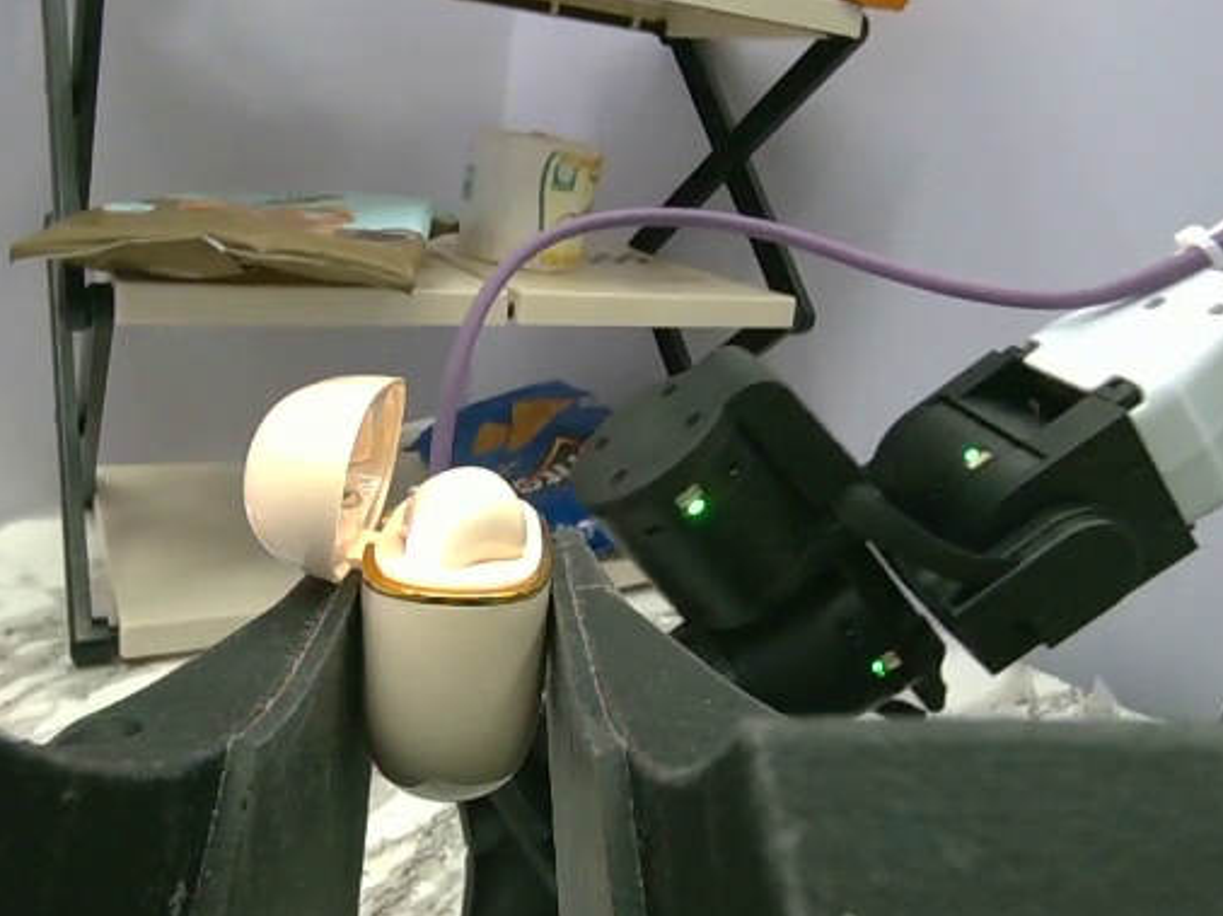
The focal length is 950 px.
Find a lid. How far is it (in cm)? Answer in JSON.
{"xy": [322, 448], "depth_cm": 10.5}
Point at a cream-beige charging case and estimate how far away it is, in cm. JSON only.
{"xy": [458, 561], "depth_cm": 10.8}
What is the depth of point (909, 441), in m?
0.315
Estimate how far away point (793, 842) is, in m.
0.031
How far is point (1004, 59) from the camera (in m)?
0.680
